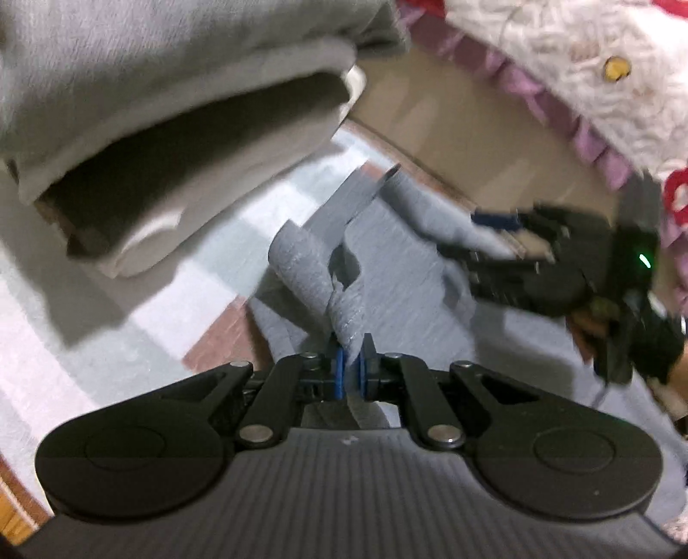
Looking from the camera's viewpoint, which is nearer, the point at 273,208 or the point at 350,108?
the point at 273,208

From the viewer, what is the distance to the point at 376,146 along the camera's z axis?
1.422 feet

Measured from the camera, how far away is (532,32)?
253 mm

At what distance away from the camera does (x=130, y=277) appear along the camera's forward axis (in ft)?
0.654

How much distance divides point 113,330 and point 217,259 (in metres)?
0.101

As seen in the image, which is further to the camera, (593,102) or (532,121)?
(532,121)

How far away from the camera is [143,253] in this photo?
0.174 meters

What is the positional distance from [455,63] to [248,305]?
1.253 feet

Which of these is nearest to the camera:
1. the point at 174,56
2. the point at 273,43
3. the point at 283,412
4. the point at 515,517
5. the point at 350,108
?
the point at 515,517

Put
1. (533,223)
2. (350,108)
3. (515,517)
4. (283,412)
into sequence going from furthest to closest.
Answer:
1. (350,108)
2. (533,223)
3. (283,412)
4. (515,517)

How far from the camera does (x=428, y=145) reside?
436mm

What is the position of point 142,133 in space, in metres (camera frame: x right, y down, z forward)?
(-0.115, -0.076, 0.141)

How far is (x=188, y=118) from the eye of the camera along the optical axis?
163 mm

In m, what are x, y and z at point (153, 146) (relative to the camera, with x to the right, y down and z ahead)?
(-0.110, -0.070, 0.148)

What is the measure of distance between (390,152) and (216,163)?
0.994ft

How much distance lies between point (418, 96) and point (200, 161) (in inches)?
13.24

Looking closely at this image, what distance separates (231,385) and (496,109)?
433mm

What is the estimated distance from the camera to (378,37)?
233mm

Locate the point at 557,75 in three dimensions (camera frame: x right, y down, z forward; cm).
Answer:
(25.0, -23.2, 27.0)

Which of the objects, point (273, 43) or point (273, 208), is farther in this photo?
point (273, 208)

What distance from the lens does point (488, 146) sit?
0.394 meters

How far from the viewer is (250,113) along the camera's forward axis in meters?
0.207

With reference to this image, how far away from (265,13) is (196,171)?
0.108 m
